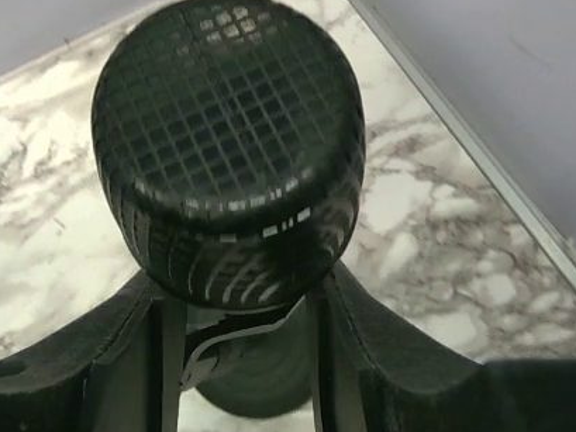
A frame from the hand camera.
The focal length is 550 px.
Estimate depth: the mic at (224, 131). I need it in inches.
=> 3.4 in.
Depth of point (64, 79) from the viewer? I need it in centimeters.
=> 48.6 cm.
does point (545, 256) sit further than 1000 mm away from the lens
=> Nope.
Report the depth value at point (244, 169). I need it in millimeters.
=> 85 mm.
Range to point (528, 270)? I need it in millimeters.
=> 399 mm.
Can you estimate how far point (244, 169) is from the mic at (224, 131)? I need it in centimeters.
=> 0.7 cm.
